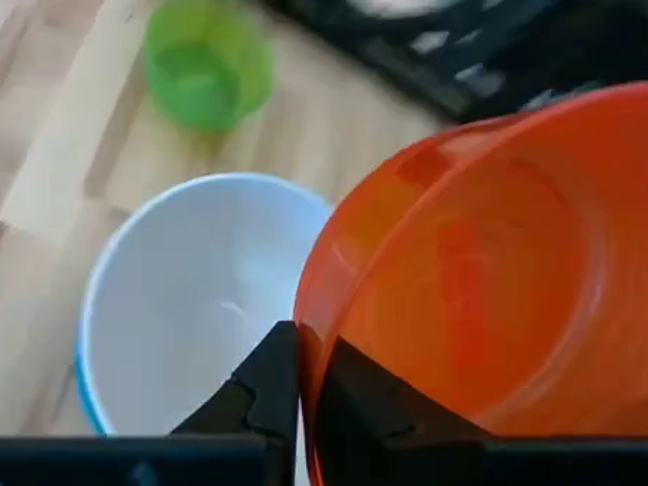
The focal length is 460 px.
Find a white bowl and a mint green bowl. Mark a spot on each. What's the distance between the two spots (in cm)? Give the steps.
White bowl: at (202, 258), depth ≈ 25.1 cm
Mint green bowl: at (208, 61), depth ≈ 44.3 cm
Difference across the image ≈ 19.2 cm
Depth difference = 44.3 - 25.1 = 19.2 cm
Straight-line distance = √(difference across the image² + depth difference²) = √(19.2² + 19.2²) = 27.2 cm
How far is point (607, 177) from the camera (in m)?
0.119
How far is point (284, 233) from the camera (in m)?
0.250
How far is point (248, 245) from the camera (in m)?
0.257
